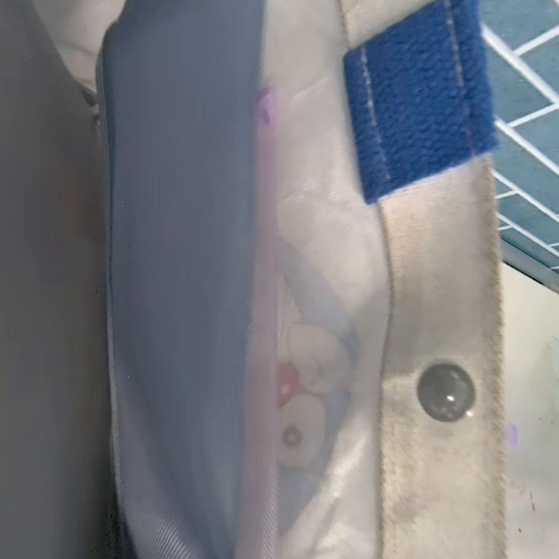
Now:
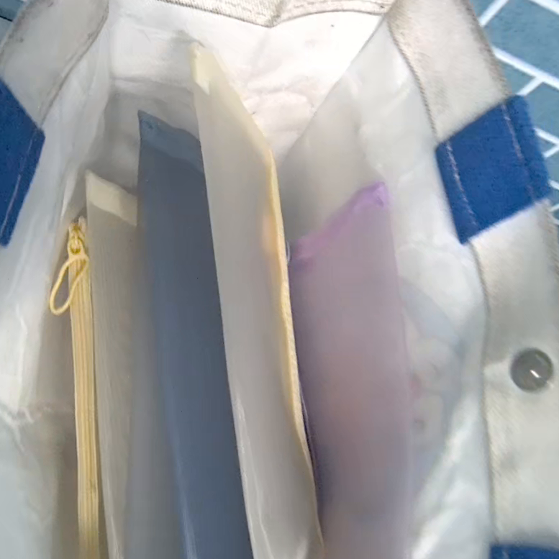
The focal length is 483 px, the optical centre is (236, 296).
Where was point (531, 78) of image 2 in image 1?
out of view
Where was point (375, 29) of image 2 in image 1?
out of view
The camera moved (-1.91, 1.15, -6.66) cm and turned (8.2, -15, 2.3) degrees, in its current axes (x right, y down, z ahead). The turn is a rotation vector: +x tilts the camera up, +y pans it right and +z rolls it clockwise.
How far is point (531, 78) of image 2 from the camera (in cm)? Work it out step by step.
Match in image 1: out of view, so can't triangulate
Depth ≈ 33.3 cm
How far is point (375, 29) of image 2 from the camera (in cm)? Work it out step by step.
Match in image 1: out of view, so can't triangulate
Depth ≈ 20.5 cm
